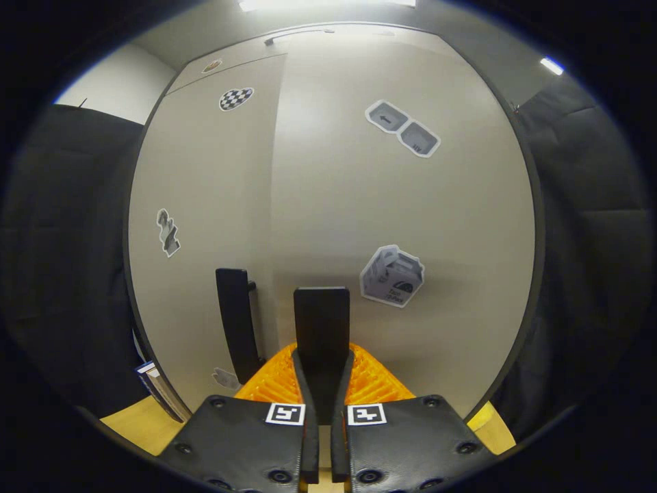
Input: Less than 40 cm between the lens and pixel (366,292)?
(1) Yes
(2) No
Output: 1
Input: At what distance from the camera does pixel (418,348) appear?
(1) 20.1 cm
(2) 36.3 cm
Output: 1
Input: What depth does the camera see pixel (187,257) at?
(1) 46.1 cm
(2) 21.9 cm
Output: 2
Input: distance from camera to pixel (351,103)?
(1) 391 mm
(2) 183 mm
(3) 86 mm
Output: 2
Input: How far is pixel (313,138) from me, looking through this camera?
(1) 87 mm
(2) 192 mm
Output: 2
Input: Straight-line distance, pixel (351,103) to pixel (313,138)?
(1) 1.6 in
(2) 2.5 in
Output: 2
